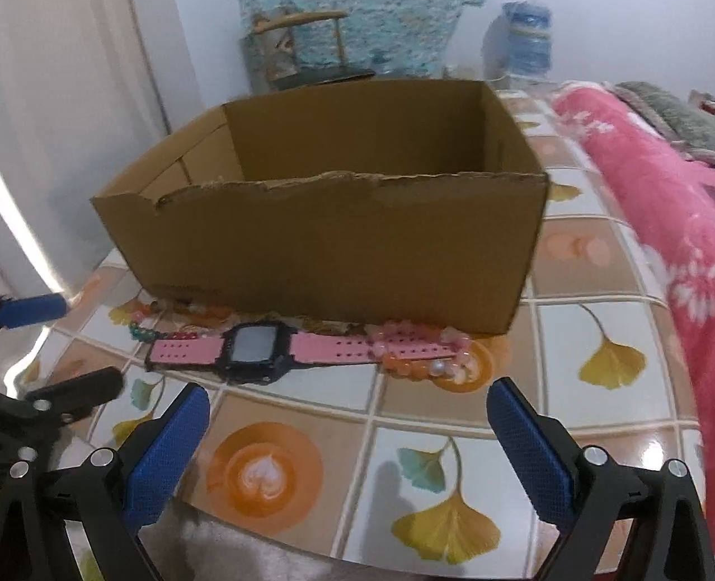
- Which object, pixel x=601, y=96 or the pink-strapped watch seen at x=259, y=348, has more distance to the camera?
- pixel x=601, y=96
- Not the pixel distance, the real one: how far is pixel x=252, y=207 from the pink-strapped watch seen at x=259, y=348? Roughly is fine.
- around 9cm
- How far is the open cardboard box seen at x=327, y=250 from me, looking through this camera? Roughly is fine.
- around 19cm
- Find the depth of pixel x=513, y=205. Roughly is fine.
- around 14cm
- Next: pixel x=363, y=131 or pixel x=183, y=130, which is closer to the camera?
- pixel x=183, y=130
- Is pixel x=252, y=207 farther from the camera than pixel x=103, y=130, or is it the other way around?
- pixel x=103, y=130
